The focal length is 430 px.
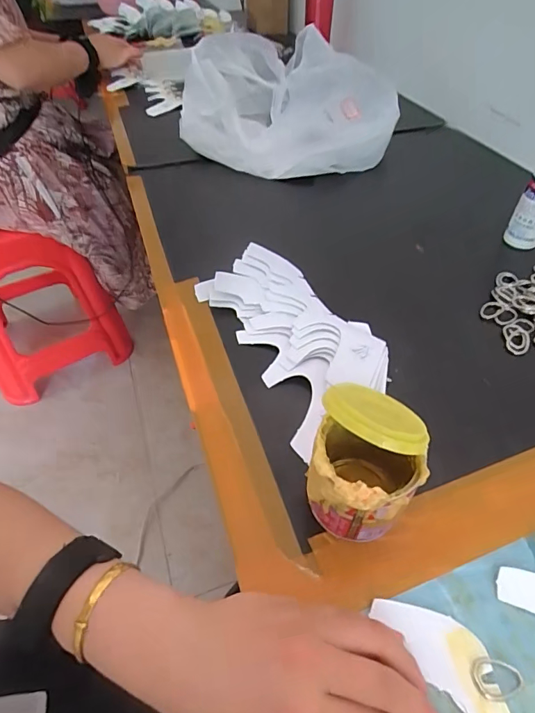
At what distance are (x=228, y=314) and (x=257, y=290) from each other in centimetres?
4.0

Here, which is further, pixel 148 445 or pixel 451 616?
pixel 148 445

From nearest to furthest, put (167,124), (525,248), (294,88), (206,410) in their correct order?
(206,410), (525,248), (294,88), (167,124)

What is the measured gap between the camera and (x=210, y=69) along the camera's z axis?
0.66m

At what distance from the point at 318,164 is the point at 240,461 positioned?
0.47 meters

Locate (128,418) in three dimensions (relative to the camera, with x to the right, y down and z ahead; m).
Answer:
(-0.383, 0.172, 1.183)

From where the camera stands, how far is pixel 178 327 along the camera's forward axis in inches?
17.04

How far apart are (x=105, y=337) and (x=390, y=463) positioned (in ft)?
3.66

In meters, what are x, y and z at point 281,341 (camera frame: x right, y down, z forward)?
(0.013, -0.014, 0.409)

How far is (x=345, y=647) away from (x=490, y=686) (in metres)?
0.09

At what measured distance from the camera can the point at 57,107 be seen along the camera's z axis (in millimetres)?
935

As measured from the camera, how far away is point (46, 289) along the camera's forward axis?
142.5cm

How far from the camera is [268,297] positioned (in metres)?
0.44

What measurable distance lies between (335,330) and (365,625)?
0.24 m

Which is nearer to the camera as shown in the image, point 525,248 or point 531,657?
point 531,657

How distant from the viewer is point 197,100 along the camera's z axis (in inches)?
26.61

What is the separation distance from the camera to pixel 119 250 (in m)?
1.12

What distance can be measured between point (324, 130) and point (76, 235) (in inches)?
25.57

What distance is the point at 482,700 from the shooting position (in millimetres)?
230

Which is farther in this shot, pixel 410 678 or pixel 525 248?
pixel 525 248

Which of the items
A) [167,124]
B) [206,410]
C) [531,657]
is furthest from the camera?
[167,124]

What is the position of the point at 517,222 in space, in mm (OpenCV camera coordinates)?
(295, -159, 506)

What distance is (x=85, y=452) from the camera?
111.8 centimetres
